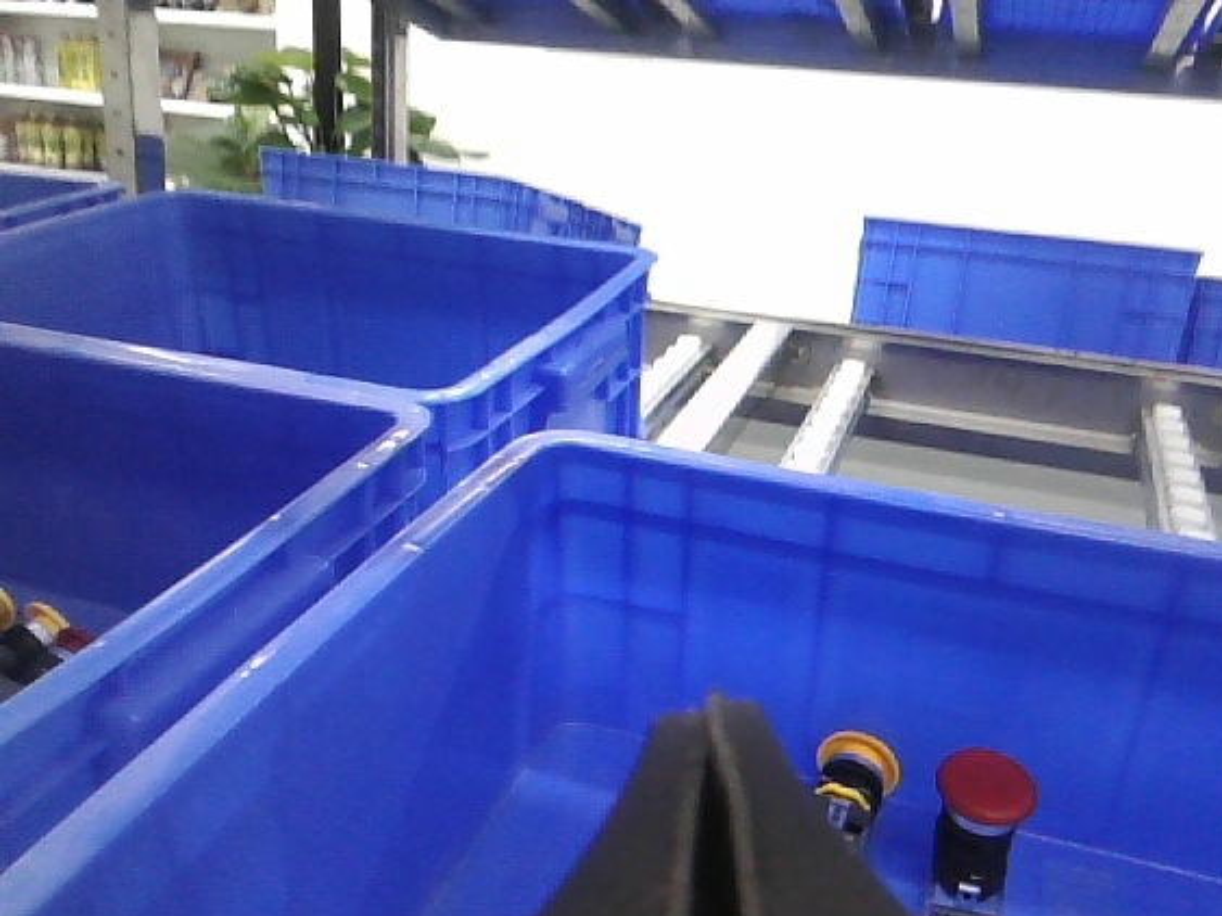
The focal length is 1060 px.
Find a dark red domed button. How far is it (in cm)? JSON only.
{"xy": [986, 786], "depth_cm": 40.0}
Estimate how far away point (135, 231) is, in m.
0.808
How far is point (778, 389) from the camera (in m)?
0.994
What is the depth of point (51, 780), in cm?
28.6
